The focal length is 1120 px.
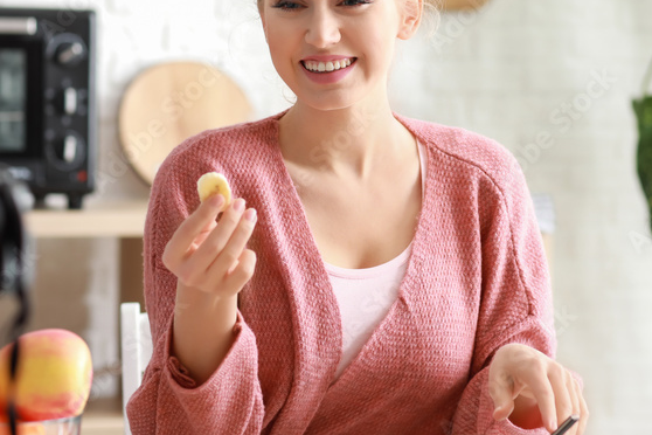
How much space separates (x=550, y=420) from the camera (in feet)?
3.65

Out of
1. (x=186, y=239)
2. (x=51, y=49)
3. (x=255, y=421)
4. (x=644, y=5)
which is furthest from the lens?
(x=644, y=5)

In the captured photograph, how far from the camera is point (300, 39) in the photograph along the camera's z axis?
1.40 metres

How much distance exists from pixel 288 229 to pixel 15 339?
0.80 m

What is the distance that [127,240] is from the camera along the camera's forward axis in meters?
2.81

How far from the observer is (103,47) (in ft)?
9.88

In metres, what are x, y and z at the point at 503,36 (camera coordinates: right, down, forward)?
(0.51, -0.52, 3.20)

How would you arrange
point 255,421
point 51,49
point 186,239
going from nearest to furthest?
1. point 186,239
2. point 255,421
3. point 51,49

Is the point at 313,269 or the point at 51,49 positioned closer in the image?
the point at 313,269

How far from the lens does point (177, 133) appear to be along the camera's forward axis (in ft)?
9.83

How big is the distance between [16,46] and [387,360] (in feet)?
5.08

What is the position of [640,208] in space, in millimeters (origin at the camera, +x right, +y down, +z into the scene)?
(920, -24, 3232)

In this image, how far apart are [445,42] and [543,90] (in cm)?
32

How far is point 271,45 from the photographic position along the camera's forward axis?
4.65ft

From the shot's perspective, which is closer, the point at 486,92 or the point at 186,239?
the point at 186,239

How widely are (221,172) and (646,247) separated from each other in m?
2.10

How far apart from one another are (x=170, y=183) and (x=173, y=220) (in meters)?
0.06

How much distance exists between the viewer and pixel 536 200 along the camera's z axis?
2782 millimetres

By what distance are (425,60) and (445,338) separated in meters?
1.89

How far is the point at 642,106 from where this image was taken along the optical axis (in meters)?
2.82

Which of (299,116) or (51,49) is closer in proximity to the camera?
(299,116)

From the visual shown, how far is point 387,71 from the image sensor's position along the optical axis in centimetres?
150

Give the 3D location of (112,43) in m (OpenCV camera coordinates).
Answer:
(-0.56, -0.46, 3.01)
